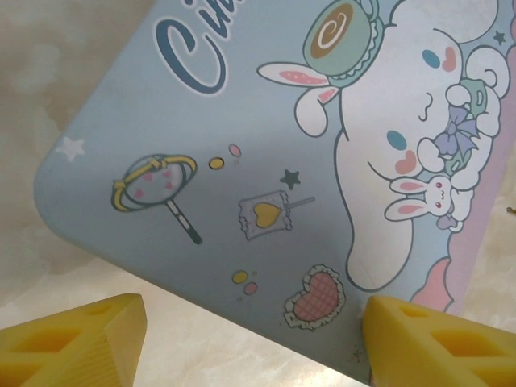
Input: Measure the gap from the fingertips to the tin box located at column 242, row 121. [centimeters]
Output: About 6 centimeters.
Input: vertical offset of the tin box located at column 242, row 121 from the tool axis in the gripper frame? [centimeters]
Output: Up 5 centimeters.
